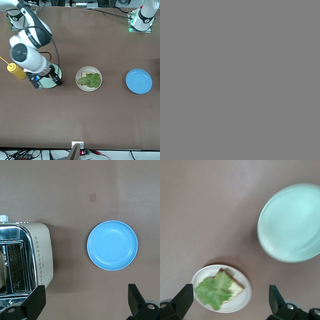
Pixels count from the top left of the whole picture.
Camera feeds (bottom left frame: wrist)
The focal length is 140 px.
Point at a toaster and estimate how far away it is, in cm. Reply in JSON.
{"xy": [43, 254], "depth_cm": 45.1}
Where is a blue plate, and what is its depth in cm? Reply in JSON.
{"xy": [112, 244], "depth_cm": 56.0}
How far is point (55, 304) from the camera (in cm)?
59.0
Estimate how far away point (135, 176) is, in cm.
54.1
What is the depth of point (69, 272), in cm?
57.5
